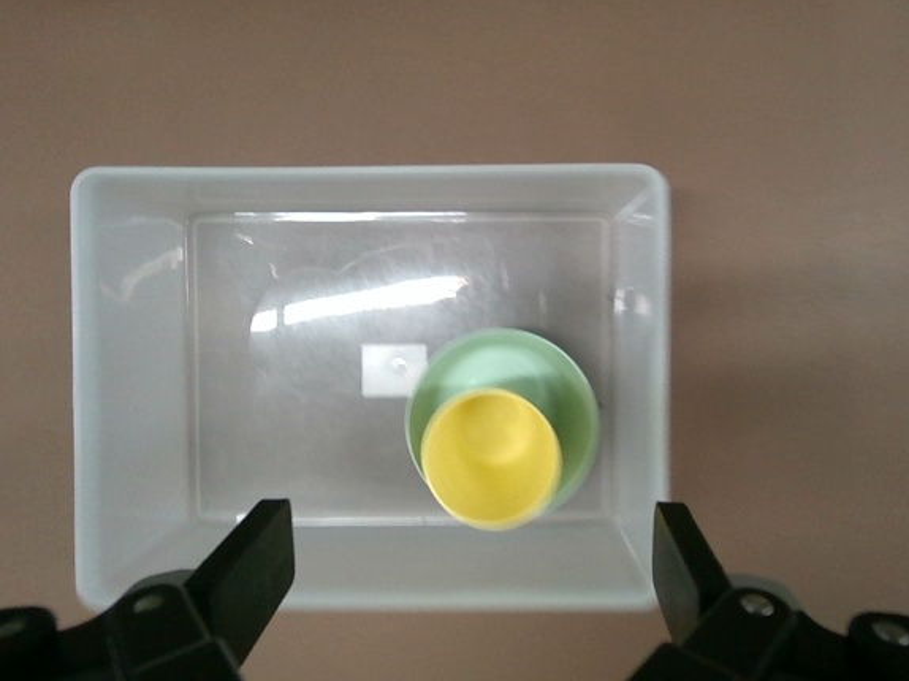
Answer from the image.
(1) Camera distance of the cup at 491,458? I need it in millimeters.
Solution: 356 mm
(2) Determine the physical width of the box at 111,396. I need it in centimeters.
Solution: 31.9 cm
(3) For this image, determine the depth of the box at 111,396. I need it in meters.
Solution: 0.348 m
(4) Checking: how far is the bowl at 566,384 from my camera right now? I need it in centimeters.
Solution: 38.0 cm
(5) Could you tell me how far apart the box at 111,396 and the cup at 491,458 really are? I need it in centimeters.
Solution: 22.1 cm
